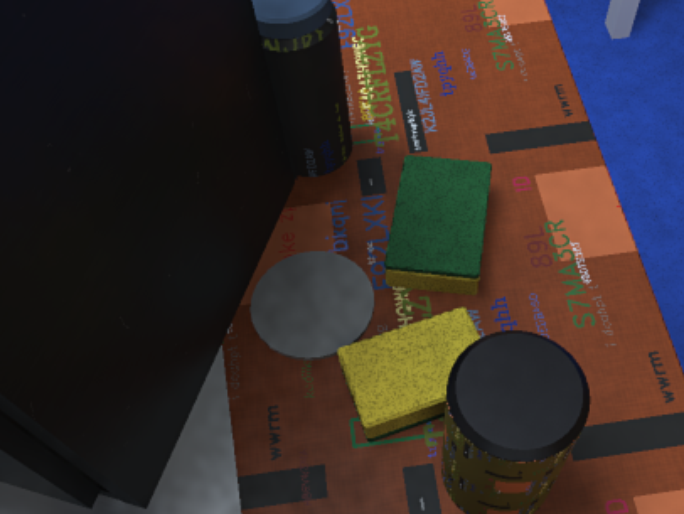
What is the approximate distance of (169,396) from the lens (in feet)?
1.42

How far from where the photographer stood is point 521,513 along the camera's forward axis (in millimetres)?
383

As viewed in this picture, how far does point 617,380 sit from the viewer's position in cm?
44.7

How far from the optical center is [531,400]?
319 millimetres

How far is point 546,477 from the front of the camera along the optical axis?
1.108 ft

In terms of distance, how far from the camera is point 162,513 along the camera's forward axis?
42.9cm

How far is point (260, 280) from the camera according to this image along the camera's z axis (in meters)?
0.51

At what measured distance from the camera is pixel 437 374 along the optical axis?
1.416 ft
